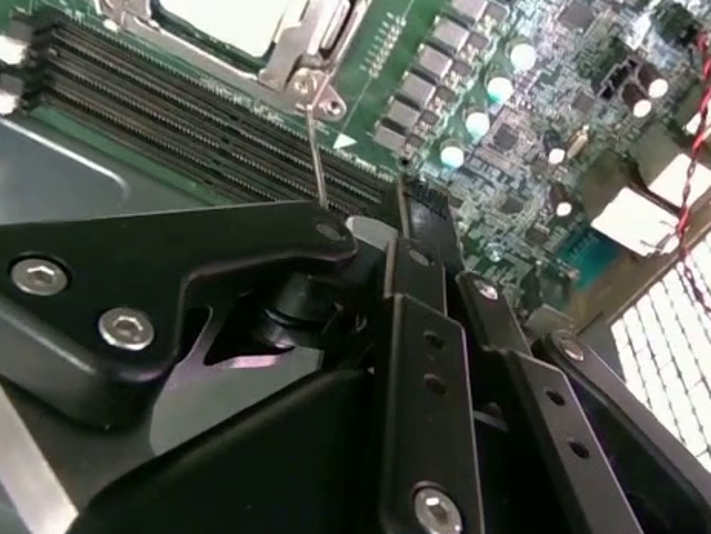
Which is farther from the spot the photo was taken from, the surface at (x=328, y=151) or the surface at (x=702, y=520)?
the surface at (x=328, y=151)

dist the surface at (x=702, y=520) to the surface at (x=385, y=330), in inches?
2.1 in

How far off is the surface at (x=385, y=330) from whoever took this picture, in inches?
3.7 in

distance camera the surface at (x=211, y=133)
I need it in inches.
8.9 in

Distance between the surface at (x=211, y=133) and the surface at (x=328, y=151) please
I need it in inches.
1.7 in

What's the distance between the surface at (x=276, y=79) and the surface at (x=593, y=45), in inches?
4.1 in

